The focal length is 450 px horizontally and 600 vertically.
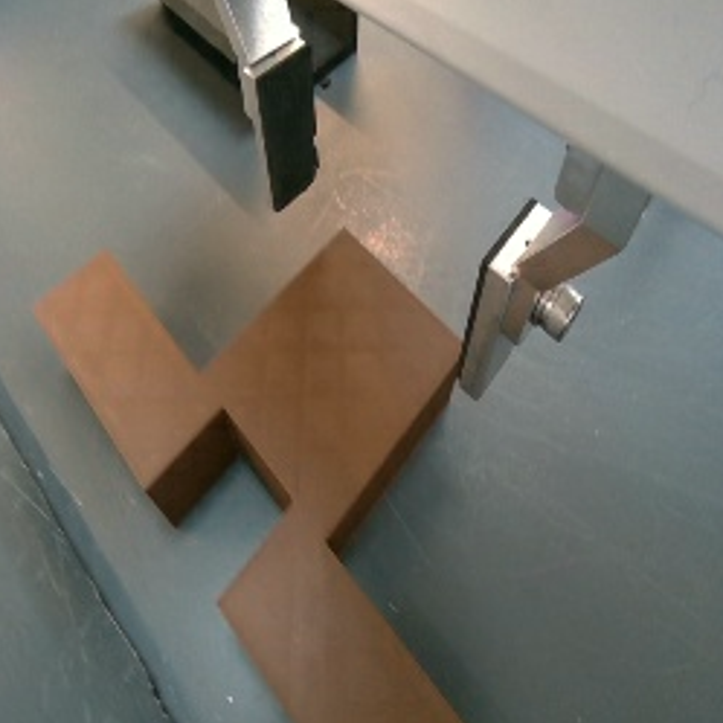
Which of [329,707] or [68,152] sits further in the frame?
[68,152]

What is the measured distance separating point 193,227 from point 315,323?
0.09 meters

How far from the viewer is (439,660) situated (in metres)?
0.15

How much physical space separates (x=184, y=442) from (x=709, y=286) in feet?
0.77

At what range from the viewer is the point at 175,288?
0.660ft

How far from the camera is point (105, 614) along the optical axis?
138 mm

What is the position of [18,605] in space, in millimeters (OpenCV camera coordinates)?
(-102, 54, 131)

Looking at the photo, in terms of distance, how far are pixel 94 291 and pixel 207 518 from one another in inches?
2.94

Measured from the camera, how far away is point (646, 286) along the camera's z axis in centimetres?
21.1

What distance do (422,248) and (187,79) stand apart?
160 mm

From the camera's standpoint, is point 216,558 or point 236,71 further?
point 236,71

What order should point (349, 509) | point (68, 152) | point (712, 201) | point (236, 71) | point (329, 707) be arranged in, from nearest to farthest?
point (712, 201) → point (329, 707) → point (349, 509) → point (68, 152) → point (236, 71)

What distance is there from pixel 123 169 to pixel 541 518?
0.23m

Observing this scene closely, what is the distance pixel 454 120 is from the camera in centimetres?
25.3

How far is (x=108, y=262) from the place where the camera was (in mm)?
168

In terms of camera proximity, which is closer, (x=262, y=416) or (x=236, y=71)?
(x=262, y=416)

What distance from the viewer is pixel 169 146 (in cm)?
23.7

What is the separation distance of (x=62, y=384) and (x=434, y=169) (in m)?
0.19

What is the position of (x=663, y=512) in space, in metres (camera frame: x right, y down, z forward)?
(0.112, 0.042, 0.170)

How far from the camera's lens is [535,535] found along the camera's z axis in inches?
6.48

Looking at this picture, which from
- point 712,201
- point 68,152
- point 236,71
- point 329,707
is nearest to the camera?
point 712,201

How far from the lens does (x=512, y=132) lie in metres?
0.25

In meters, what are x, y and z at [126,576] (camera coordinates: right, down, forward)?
(-0.081, 0.056, 0.154)
